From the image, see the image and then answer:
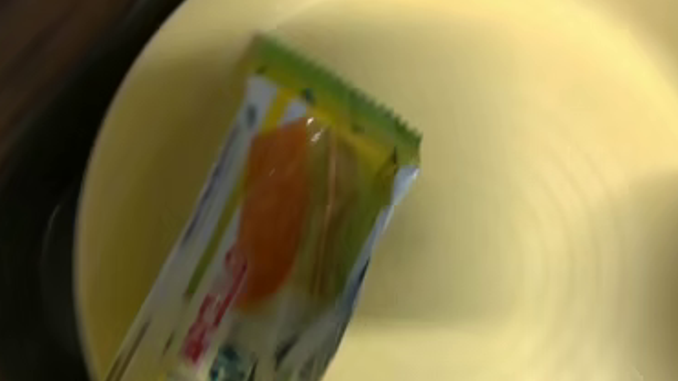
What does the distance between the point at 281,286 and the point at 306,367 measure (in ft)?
0.07

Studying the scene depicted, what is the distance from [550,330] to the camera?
15.7 cm

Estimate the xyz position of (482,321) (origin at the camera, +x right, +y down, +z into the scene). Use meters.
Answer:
(0.040, 0.036, 0.161)

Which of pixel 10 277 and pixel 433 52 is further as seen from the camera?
pixel 10 277

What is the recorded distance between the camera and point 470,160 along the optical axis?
16.3cm

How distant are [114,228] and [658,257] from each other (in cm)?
14.5

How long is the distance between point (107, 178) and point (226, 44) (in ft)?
0.15

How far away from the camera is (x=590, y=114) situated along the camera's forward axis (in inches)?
6.21

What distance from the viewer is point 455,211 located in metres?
0.16

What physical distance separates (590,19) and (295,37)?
0.255 feet

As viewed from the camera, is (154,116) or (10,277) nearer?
(154,116)

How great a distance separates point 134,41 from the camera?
0.18m

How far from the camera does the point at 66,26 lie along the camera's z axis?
0.19m

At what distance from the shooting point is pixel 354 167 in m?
0.16

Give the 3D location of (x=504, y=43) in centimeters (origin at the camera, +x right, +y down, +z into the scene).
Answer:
(4.5, -4.0, 16.1)

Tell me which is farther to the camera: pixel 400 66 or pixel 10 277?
pixel 10 277

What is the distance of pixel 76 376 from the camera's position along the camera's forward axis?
0.18m

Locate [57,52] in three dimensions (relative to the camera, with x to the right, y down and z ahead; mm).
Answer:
(-82, -40, 188)

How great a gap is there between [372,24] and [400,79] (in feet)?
0.05

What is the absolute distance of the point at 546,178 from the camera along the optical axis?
0.523 feet

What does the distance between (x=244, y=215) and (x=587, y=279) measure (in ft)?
0.31
